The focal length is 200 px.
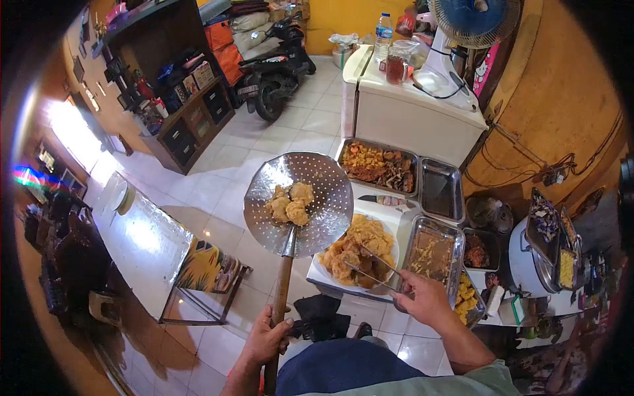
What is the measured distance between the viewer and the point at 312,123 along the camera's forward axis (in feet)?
6.61

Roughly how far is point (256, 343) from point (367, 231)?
352 mm

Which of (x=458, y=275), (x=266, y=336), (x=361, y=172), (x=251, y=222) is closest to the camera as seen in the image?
(x=266, y=336)

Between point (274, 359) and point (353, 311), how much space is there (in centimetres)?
102.1

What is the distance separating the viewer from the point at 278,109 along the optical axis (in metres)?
2.05

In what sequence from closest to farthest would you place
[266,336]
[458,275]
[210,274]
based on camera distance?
[266,336] < [458,275] < [210,274]

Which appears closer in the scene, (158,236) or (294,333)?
(158,236)

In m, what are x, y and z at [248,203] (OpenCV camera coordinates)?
(-0.177, -0.005, 0.452)

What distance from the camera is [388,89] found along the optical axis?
53.0 cm

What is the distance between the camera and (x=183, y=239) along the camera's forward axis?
0.76 m

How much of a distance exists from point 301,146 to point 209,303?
1.57 metres

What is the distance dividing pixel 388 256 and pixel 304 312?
0.94 meters

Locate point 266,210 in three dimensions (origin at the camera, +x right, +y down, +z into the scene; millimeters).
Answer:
(-135, 11, 462)

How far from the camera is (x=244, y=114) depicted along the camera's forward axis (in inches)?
86.17

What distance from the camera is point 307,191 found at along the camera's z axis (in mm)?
480

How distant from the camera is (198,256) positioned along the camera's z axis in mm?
800

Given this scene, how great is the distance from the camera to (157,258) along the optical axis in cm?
72.2

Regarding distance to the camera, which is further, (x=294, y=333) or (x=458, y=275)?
(x=294, y=333)

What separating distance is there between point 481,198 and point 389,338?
3.413 ft

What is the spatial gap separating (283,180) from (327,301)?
100.2 centimetres

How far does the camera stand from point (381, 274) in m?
0.50

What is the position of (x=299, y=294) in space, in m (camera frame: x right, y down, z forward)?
(-0.166, 0.586, 1.252)

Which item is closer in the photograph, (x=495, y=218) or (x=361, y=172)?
(x=361, y=172)
